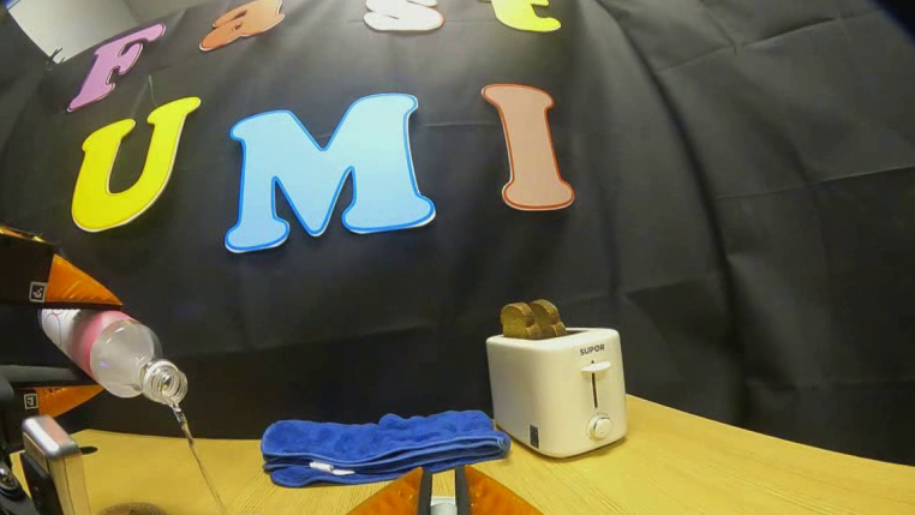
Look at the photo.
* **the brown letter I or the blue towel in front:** The blue towel
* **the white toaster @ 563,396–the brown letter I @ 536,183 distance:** 485 mm
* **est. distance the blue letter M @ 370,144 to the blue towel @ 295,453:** 606 mm
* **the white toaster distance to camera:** 409 mm
